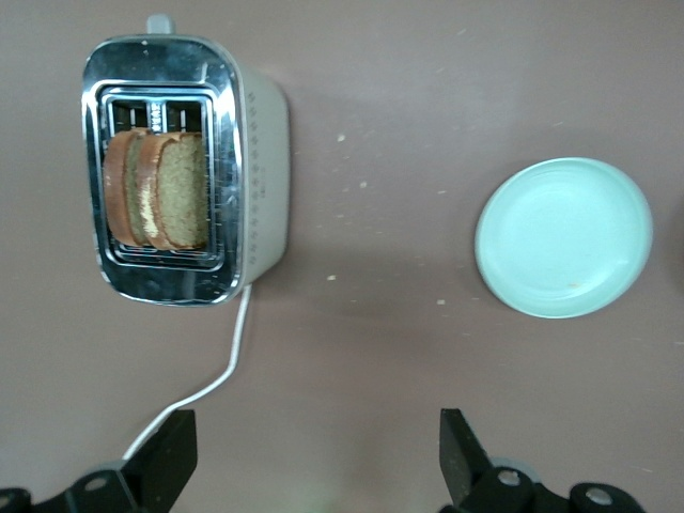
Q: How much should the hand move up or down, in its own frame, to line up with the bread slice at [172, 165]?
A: up 12.7 centimeters
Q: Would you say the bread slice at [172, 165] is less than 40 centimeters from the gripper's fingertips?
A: yes
